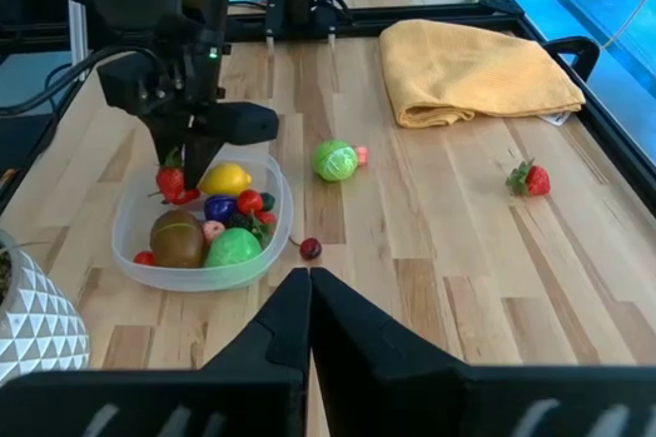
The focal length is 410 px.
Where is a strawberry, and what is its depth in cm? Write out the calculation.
Position in the image: (526, 182)
Opposite edges: (528, 162), (528, 194)
Size in pixels = 194 - 162 = 32 px
Actual size ≈ 3.5 cm
Depth = focal length * actual size / size in pixels = 410 * 3.5 / 32 = 44.8 cm
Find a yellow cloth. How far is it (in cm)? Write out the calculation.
Position in the image: (462, 70)
Opposite edges: (385, 77), (551, 59)
Size in pixels = sqrt((551 - 385)^2 + (77 - 59)^2) = 167 px
Actual size ≈ 22.8 cm
Depth = focal length * actual size / size in pixels = 410 * 22.8 / 167 = 56.0 cm
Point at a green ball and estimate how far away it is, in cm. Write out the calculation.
Position in the image: (334, 155)
Opposite edges: (313, 160), (357, 160)
Size in pixels = 357 - 313 = 44 px
Actual size ≈ 4.9 cm
Depth = focal length * actual size / size in pixels = 410 * 4.9 / 44 = 45.7 cm
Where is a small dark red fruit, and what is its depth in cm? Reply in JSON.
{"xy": [309, 247], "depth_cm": 40.1}
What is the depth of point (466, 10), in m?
0.721
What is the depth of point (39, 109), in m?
0.607
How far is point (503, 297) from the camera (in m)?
0.365
